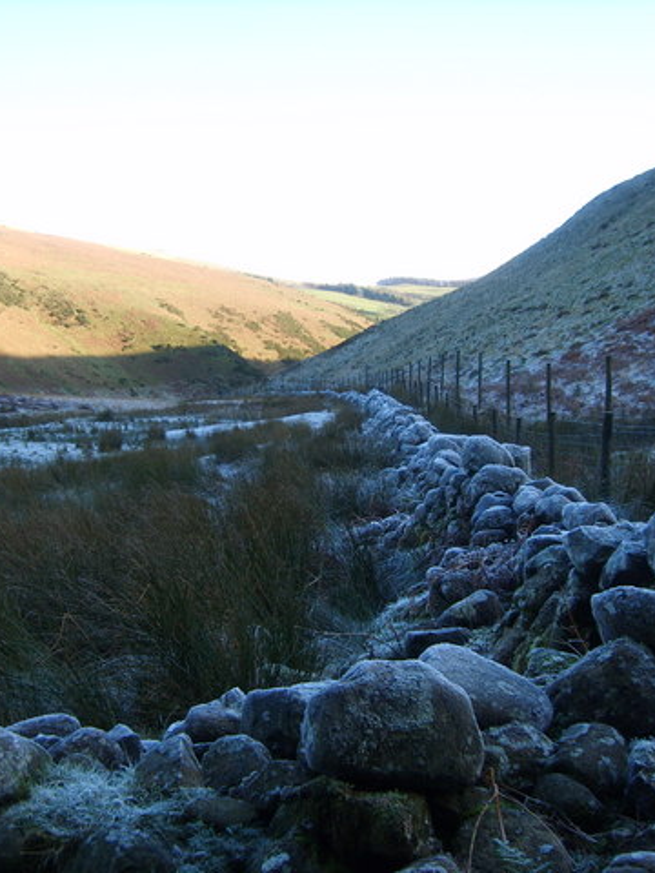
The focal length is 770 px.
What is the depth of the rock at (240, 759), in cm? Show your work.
Edges: (205, 782), (266, 748)
Physical span ≈ 16.3 cm
Apparent span = √((266 − 205)² + (782 − 748)²) = 70 px
Depth = focal length × physical span / apparent span = 770 × 16.3 / 70 = 179.3 cm
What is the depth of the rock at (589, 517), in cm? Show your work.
Edges: (560, 523), (617, 518)
Physical span ≈ 24.6 cm
Apparent span = √((617 − 560)² + (523 − 518)²) = 57 px
Depth = focal length × physical span / apparent span = 770 × 24.6 / 57 = 332.3 cm
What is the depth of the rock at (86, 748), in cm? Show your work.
Edges: (53, 746), (129, 762)
Physical span ≈ 19.4 cm
Apparent span = √((129 − 53)² + (762 − 746)²) = 78 px
Depth = focal length × physical span / apparent span = 770 × 19.4 / 78 = 191.5 cm
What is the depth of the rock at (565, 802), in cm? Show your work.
Edges: (536, 780), (606, 821)
Physical span ≈ 16.4 cm
Apparent span = √((606 − 536)² + (821 − 780)²) = 81 px
Depth = focal length × physical span / apparent span = 770 × 16.4 / 81 = 155.9 cm
